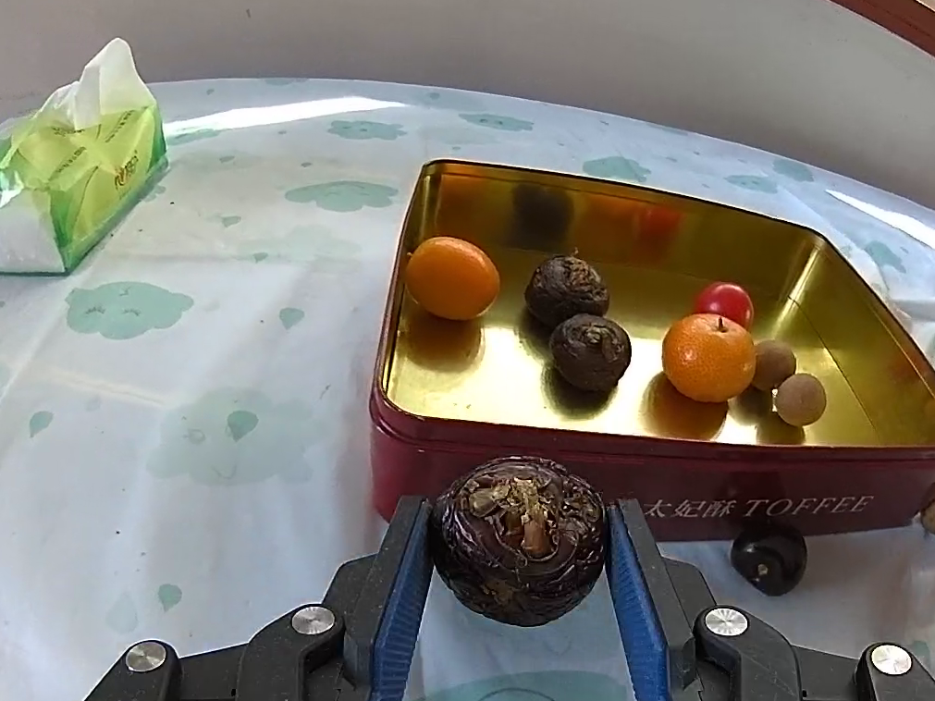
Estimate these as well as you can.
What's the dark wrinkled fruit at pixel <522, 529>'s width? 3.5 cm.
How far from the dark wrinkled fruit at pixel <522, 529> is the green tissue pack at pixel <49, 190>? 28.2 cm.
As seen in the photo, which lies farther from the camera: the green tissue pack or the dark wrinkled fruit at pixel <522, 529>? The green tissue pack.
